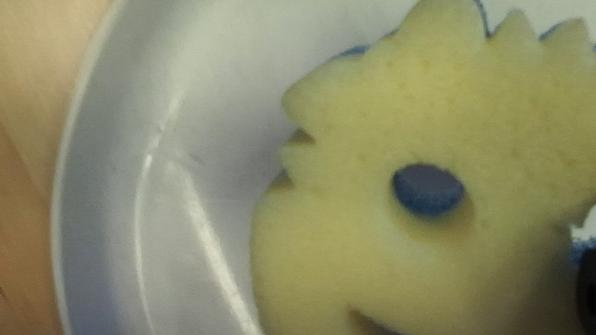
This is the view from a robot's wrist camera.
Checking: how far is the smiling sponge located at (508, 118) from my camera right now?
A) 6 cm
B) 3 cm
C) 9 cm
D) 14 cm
D
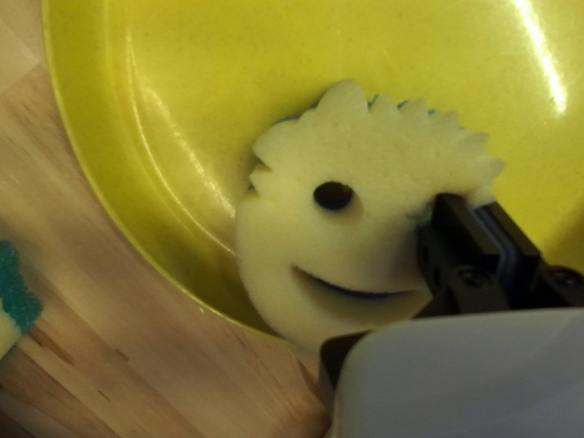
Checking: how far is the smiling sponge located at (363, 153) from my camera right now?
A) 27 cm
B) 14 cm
B
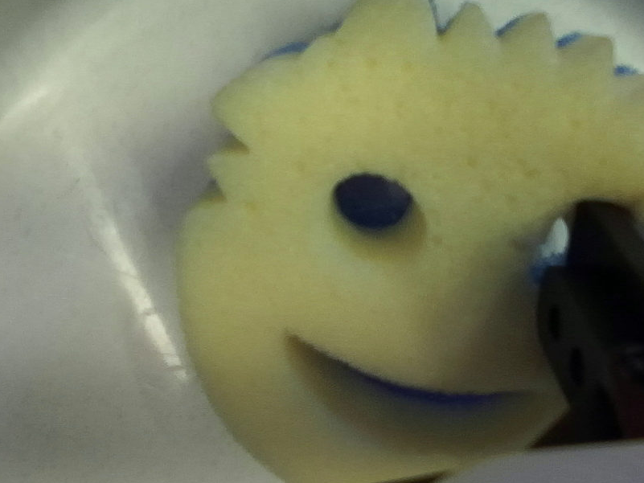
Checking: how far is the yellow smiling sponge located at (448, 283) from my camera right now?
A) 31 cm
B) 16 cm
B
